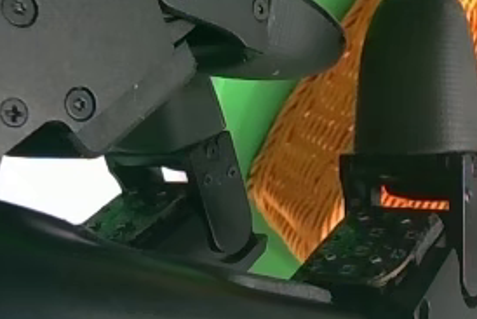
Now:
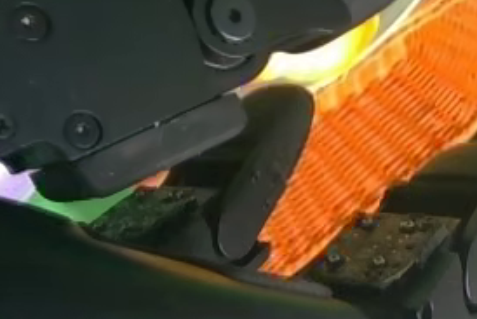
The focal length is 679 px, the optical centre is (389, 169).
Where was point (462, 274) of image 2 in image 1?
on the gripper
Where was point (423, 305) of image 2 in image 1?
on the gripper
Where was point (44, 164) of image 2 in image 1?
on the gripper
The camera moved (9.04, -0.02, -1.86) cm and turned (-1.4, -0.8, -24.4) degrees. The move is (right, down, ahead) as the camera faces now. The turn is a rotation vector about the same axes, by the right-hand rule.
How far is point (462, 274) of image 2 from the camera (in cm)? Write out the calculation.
Same point in image 1: it moves with the camera, so can't triangulate
Depth by eye ≈ 10.9 cm
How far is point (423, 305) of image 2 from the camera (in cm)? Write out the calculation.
Same point in image 1: it moves with the camera, so can't triangulate
Depth by eye ≈ 9.8 cm
